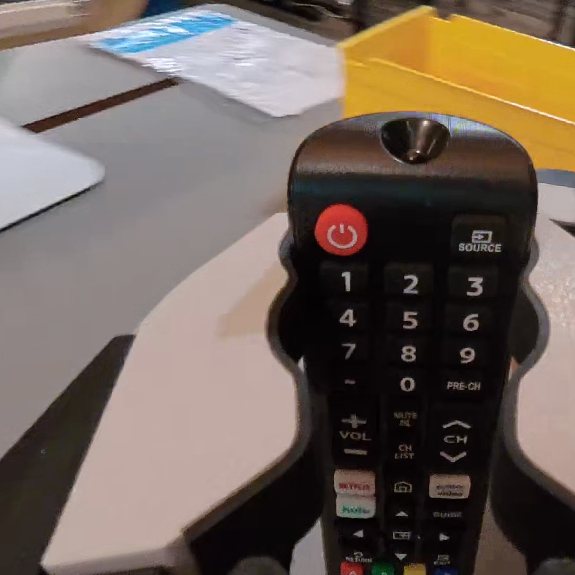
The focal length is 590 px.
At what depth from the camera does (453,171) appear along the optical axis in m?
0.098

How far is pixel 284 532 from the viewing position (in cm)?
7.6

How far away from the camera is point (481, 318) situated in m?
0.110

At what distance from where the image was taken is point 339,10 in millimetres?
3423

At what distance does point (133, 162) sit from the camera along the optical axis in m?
0.534

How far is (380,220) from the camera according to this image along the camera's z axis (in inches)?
4.10

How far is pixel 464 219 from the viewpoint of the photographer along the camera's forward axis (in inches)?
3.93

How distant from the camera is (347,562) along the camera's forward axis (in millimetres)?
157
